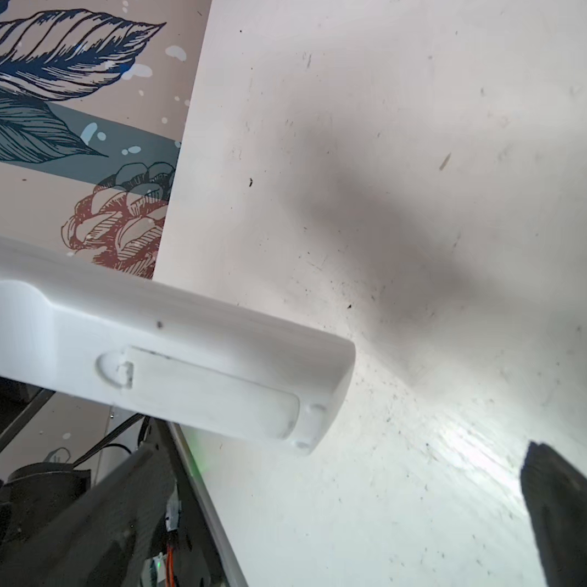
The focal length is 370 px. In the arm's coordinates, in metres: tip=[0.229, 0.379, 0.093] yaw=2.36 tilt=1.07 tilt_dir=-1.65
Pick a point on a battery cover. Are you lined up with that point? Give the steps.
Battery cover: at (213, 390)
Going straight down, the gripper lands at: (492, 427)
Offset right in the picture ~ -0.048 m
Offset up in the picture ~ 0.014 m
Picture right, in the arm's axes = (cos(yaw), sin(yaw)) = (cos(2.36), sin(2.36)) = (-0.710, 0.704)
Picture up, in the arm's axes = (-sin(yaw), cos(yaw)) = (-0.704, -0.710)
Move = offset right * picture right + offset up * picture up = -0.048 * (-0.710, 0.704) + 0.014 * (-0.704, -0.710) = (0.024, -0.044) m
New position = tip + move = (0.229, 0.379) + (0.024, -0.044) = (0.253, 0.335) m
Length of the move = sqrt(0.024**2 + (-0.044)**2) = 0.050 m
Lined up (within 0.02 m)? 0.050 >= 0.02, so no
